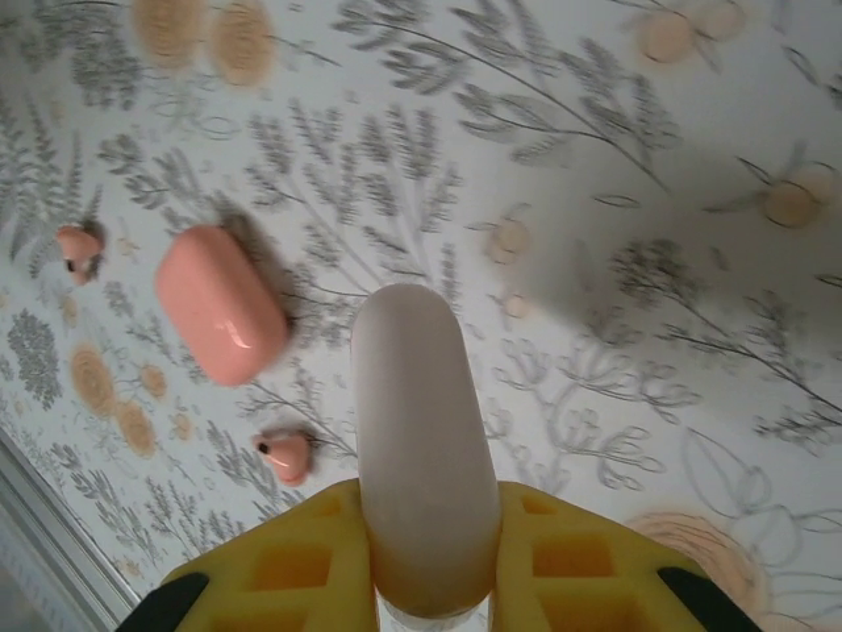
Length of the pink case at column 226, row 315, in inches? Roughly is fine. 2 inches or so.
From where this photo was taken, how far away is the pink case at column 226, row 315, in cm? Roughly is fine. Its depth is about 18 centimeters.
